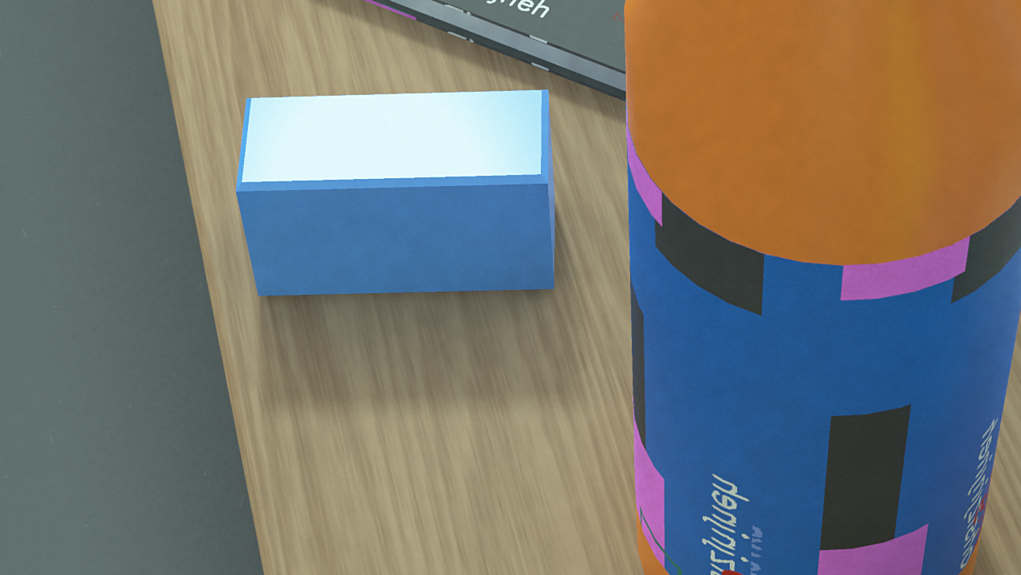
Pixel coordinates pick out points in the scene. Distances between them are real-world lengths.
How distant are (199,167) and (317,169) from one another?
60 millimetres

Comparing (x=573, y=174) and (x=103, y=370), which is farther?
(x=103, y=370)

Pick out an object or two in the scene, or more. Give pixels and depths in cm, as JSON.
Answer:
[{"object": "block", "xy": [398, 192], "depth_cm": 48.3}]

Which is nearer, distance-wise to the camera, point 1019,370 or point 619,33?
point 1019,370

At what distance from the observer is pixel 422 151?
48.5 cm

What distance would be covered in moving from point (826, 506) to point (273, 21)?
8.65 inches

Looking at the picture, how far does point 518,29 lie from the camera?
1.783 feet

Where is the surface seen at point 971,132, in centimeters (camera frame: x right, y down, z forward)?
(6.5, -2.2, 33.7)

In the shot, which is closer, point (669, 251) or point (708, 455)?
point (669, 251)

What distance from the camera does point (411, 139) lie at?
48.8 cm

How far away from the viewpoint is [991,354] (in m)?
0.387

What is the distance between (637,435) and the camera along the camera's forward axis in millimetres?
431

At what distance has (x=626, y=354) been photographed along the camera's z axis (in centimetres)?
49.5

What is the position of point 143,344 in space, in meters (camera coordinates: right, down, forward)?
(-0.208, 0.032, 1.351)

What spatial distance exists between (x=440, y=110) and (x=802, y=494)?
0.133m

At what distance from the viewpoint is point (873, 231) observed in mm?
346

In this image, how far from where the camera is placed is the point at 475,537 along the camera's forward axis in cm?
46.9

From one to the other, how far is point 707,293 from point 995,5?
0.215ft
